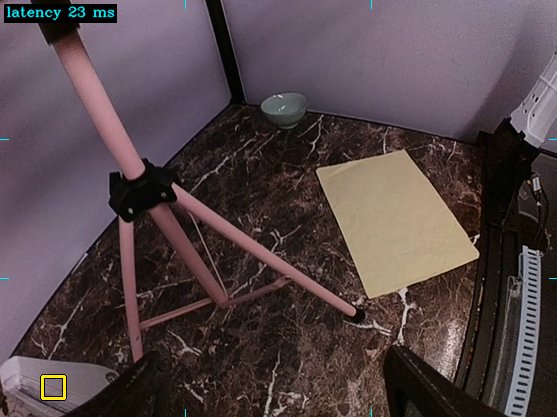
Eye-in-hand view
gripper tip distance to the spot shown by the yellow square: 32 centimetres
